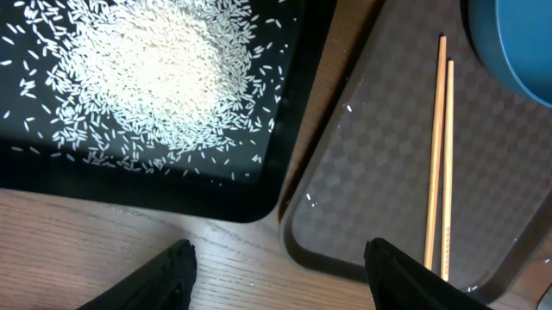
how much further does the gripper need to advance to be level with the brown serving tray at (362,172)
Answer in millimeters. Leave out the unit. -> 156
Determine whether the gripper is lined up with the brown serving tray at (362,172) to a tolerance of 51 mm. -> No
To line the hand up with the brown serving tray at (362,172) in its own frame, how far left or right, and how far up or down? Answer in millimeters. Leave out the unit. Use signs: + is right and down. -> [79, 56]
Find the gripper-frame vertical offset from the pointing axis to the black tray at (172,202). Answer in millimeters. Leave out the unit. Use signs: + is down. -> 50
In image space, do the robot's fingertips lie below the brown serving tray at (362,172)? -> Yes
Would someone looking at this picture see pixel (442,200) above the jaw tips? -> Yes
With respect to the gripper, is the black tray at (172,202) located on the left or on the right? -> left
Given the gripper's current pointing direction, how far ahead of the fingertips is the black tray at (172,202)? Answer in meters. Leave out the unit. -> 0.099
